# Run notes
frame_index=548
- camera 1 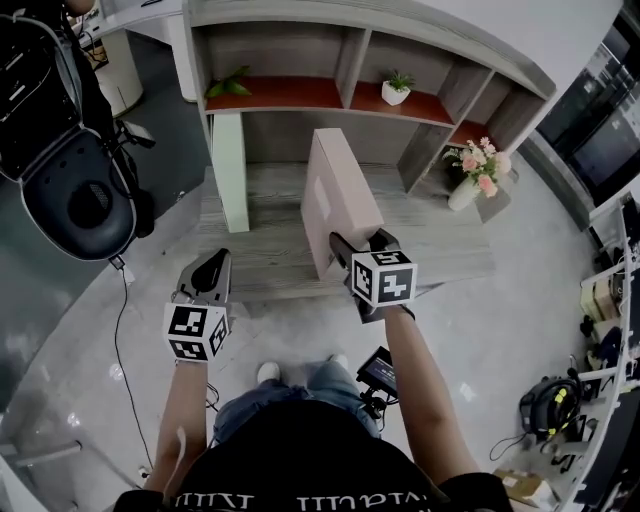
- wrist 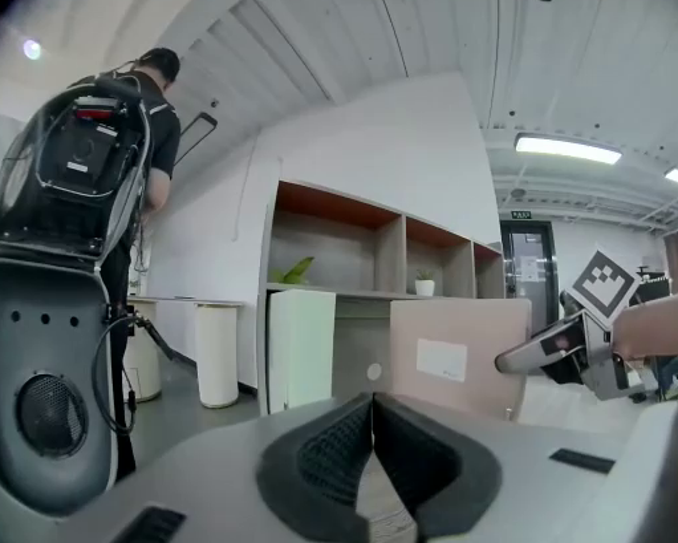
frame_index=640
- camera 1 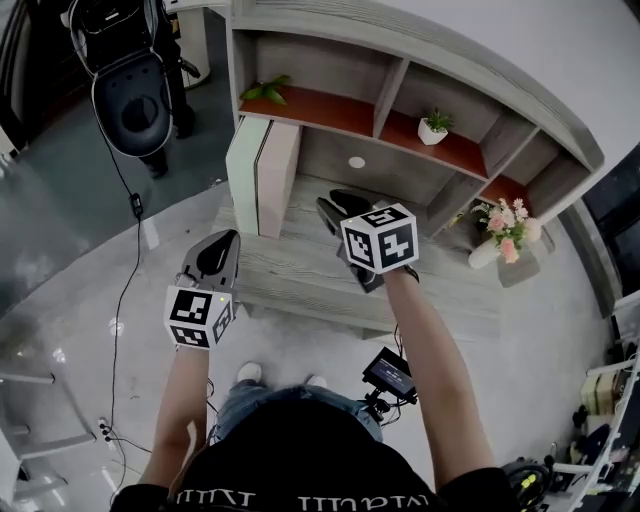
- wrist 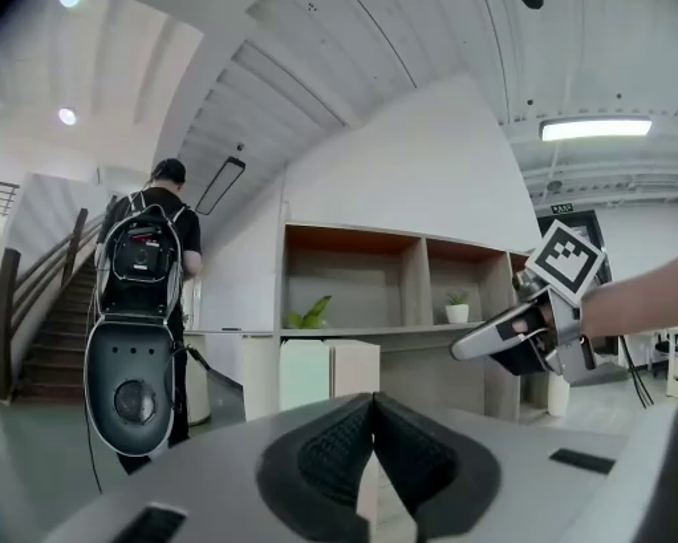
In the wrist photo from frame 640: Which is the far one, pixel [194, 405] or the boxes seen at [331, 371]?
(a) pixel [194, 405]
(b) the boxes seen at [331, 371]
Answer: (a)
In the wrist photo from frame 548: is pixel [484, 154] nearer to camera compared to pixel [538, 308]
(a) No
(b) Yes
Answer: (b)
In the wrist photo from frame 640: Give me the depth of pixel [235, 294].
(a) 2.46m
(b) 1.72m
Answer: (a)
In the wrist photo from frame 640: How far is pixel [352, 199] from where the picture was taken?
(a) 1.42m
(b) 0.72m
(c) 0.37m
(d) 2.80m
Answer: (a)
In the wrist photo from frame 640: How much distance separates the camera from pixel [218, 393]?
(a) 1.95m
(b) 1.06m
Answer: (a)
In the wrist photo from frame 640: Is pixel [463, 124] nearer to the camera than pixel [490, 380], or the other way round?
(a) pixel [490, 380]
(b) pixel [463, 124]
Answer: (a)
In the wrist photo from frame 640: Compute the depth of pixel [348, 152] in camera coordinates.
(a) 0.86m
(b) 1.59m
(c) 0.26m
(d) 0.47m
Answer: (b)
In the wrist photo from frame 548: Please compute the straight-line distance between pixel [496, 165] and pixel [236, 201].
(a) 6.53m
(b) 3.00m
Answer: (b)
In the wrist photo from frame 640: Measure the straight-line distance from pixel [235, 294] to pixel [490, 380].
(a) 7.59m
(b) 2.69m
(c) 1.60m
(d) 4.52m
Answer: (b)
